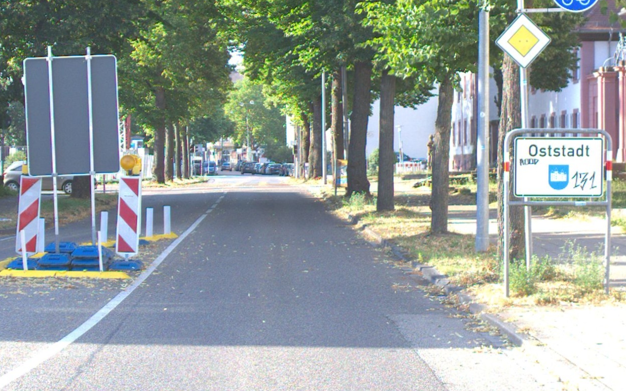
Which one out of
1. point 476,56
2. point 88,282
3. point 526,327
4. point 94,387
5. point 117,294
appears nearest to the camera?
point 94,387

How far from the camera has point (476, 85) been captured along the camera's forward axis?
2900 centimetres

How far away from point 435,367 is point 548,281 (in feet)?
20.2

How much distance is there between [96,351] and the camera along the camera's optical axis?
1386 cm

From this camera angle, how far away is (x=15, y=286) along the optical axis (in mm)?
19889

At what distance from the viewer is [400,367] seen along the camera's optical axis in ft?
42.8

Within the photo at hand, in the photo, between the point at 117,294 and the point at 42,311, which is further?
the point at 117,294

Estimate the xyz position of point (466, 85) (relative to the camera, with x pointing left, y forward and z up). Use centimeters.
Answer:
(-263, 2987, 188)

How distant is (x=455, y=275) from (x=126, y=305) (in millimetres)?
5130

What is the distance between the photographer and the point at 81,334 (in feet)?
49.9

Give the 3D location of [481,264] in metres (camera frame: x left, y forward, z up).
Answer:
(-2.22, 22.92, -0.91)

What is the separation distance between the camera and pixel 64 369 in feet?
41.7

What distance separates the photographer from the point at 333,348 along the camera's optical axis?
47.1 ft

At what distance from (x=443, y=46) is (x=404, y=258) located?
4.72 m

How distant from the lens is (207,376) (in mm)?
12415

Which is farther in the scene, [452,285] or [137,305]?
[452,285]

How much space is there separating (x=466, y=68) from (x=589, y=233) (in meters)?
3.54

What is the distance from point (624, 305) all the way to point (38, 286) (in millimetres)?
6851

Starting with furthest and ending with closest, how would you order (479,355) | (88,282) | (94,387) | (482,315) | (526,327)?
1. (88,282)
2. (482,315)
3. (526,327)
4. (479,355)
5. (94,387)

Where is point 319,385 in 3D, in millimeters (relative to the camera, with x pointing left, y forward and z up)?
(-43, 12061, -1307)

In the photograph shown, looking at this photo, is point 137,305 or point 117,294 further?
point 117,294

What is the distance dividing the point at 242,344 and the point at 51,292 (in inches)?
203

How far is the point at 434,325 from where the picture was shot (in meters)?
16.3
